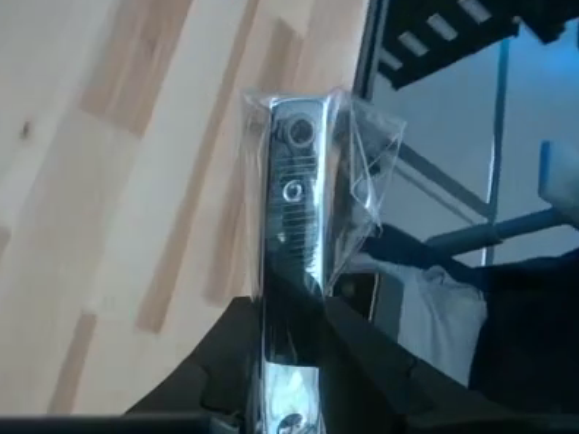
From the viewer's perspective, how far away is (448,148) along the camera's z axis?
1.901m

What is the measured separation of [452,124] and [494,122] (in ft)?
1.080

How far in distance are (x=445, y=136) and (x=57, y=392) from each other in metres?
1.881

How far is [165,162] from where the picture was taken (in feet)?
0.885

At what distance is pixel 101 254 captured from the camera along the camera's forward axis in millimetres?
236

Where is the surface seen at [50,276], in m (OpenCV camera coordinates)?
(-0.116, 0.029, 0.219)

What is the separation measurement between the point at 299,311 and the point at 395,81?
2.159 feet

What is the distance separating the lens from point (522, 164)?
221.0 centimetres

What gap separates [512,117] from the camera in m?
2.235

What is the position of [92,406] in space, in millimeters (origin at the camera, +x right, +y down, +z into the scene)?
(-96, 93, 219)

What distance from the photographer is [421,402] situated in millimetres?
61

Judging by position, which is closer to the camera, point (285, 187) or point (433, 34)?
point (285, 187)

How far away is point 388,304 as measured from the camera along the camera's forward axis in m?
0.285

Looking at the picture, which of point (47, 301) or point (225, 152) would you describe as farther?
point (225, 152)

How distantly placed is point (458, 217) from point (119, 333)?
5.827ft

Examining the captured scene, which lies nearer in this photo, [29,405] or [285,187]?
[285,187]

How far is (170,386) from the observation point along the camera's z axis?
0.206ft

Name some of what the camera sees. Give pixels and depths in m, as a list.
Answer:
- short silvery tube (299, 189): 0.096 m
